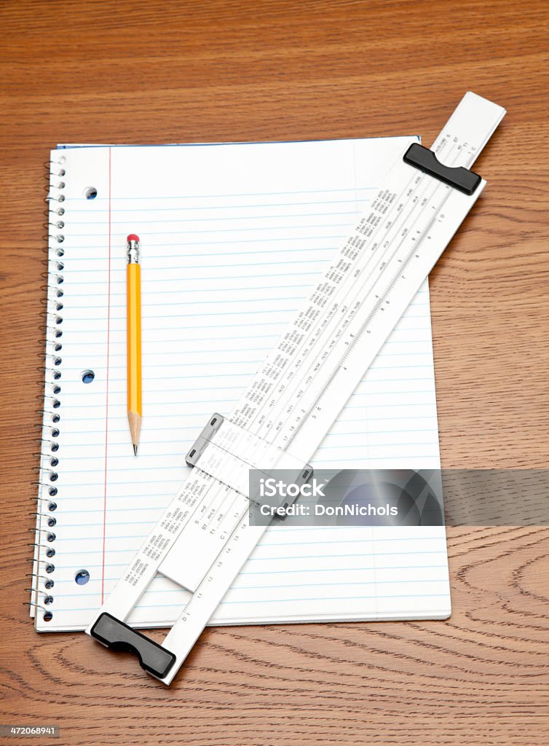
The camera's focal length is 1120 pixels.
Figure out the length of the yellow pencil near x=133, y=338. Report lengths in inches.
4.9 in

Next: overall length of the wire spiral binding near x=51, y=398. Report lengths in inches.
10.3 in

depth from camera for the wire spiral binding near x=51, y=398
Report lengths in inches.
25.0 in

